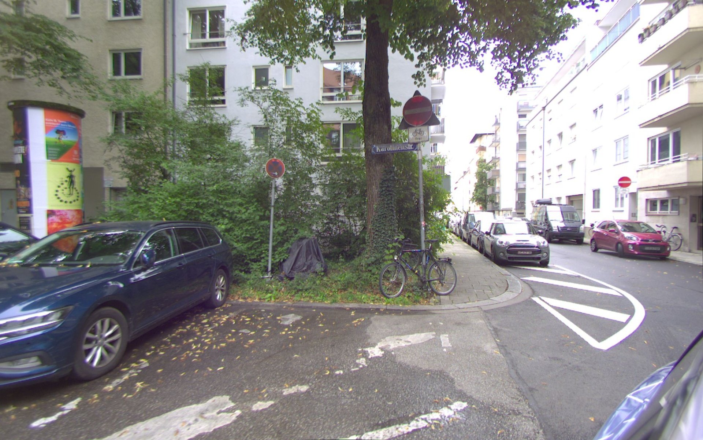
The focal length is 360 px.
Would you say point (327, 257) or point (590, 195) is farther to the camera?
point (590, 195)

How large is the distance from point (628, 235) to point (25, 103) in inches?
777

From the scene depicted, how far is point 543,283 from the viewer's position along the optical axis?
822 cm

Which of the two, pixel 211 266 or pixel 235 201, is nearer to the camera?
pixel 211 266

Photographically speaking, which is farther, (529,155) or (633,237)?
(529,155)

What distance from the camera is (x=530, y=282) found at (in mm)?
8355

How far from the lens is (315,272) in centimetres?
716

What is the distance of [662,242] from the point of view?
13.6 meters

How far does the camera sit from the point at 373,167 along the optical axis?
303 inches

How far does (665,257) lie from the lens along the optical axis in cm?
1383

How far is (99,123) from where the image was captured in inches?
694

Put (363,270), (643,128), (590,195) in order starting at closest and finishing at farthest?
(363,270) → (643,128) → (590,195)

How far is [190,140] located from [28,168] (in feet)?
12.3

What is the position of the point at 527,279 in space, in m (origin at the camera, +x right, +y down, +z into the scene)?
(4.42, 1.49, 8.88)

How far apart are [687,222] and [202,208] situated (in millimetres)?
19643

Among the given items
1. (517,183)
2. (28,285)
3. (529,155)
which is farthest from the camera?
(517,183)

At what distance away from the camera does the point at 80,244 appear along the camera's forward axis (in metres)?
5.12

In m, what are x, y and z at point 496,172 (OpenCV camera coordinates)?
(25.12, -6.91, 61.02)

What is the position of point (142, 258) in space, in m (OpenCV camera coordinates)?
(-2.36, 0.47, 4.21)

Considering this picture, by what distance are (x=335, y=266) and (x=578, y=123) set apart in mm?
29355

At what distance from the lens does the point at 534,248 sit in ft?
36.9

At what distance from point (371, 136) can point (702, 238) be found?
16499 mm

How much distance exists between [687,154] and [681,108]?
1935 millimetres
